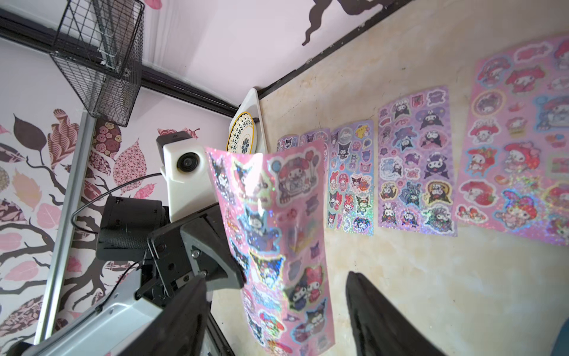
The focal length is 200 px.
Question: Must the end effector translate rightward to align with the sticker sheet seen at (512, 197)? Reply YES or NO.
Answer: YES.

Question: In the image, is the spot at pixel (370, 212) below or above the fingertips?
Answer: Above.

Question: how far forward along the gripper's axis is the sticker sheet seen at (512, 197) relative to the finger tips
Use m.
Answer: 0.096m.

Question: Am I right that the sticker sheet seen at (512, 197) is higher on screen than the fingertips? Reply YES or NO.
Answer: YES.

